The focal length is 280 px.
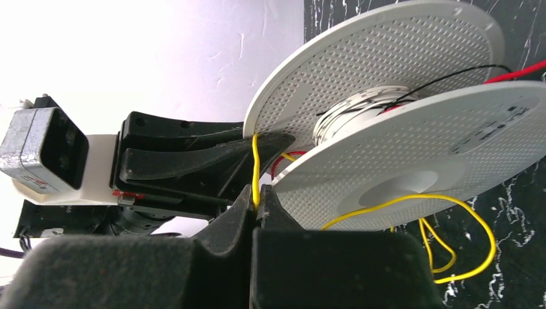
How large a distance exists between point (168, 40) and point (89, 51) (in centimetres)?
16.9

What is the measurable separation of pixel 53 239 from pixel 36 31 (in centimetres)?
75.4

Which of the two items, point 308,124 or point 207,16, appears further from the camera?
point 207,16

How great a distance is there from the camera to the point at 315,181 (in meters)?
0.15

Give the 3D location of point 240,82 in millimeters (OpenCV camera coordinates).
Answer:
(-83, -188, 703)

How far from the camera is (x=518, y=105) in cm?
12.2

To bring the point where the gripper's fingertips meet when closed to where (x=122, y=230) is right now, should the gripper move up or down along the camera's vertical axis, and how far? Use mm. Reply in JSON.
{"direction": "down", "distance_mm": 51}

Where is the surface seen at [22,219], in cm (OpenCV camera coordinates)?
(-18.7, 4.7, 20.6)

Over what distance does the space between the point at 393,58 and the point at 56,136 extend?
0.685ft

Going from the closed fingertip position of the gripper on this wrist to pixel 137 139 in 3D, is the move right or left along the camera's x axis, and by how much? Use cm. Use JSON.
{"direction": "left", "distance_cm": 9.1}

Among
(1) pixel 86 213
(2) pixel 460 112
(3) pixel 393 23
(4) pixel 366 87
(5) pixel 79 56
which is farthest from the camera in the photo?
(5) pixel 79 56

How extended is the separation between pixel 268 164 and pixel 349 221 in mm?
78

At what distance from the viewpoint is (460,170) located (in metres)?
0.17

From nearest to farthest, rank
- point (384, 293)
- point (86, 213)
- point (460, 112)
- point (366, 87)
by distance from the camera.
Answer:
point (384, 293) < point (460, 112) < point (366, 87) < point (86, 213)

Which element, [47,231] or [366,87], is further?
[47,231]

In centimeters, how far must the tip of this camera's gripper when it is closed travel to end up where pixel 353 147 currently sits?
5.4

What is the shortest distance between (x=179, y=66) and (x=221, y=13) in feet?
0.51

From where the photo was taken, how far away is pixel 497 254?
23.7 cm

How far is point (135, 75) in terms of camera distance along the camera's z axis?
25.30 inches

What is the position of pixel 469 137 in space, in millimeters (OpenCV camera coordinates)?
(100, -10, 141)

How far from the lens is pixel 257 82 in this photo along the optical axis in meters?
0.71

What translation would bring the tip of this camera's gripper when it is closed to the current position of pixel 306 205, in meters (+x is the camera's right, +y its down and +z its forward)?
(0.028, 0.012, 0.026)

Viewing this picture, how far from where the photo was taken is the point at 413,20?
0.15 m

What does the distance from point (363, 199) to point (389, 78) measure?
0.264ft

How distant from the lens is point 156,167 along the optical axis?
0.19 meters

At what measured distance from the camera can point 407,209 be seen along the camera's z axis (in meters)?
0.22

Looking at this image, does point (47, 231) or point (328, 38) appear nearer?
point (328, 38)
